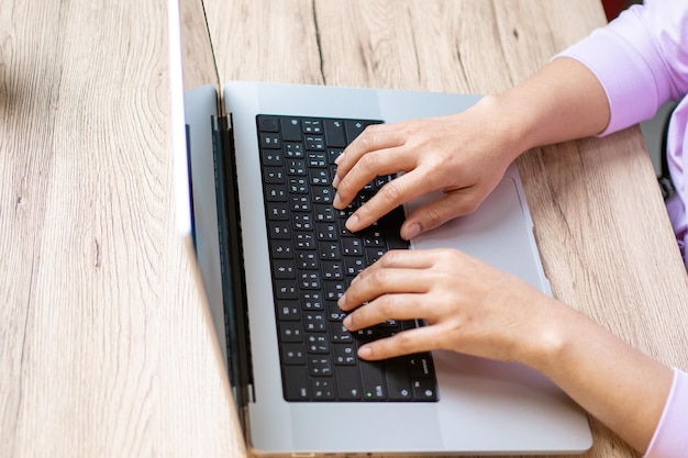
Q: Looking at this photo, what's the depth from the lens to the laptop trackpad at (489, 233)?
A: 109.0 cm, roughly.
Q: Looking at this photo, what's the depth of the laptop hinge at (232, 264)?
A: 100.5 cm, roughly.
